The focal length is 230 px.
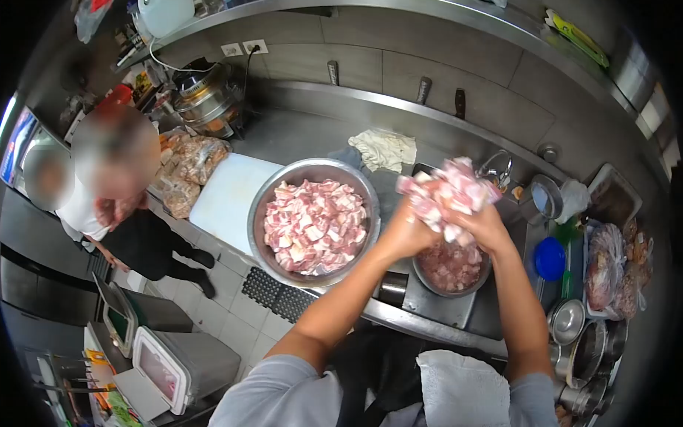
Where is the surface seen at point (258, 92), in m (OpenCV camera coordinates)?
(-0.397, -0.581, 0.927)

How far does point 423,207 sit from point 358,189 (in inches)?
17.48

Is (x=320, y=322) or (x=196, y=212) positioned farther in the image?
(x=196, y=212)

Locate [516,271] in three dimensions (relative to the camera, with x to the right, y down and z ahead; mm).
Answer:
(280, 90, 275)

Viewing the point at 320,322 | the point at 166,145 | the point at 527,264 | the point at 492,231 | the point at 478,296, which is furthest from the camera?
the point at 478,296

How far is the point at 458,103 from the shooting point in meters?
0.609

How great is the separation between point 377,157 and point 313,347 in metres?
0.651

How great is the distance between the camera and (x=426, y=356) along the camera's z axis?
0.220 meters

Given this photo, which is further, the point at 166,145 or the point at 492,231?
the point at 166,145

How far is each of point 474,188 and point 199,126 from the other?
1.035 meters

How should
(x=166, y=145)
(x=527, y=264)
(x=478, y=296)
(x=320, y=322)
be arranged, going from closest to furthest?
(x=320, y=322)
(x=527, y=264)
(x=166, y=145)
(x=478, y=296)

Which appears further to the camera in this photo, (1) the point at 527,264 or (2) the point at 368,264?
(1) the point at 527,264

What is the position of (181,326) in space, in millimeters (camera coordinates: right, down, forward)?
(-1514, 1069, 1562)

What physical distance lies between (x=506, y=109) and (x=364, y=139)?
566mm

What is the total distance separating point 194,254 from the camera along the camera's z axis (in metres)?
1.722

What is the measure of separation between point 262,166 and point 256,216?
1.024 feet

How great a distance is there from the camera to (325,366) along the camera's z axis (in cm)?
35.6

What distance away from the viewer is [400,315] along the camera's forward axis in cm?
60.9

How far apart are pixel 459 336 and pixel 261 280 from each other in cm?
138.7

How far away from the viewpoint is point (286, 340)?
349 mm

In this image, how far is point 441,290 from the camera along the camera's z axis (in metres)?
0.857

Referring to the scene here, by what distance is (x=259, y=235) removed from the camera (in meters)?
0.656

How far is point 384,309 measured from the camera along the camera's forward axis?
620 mm
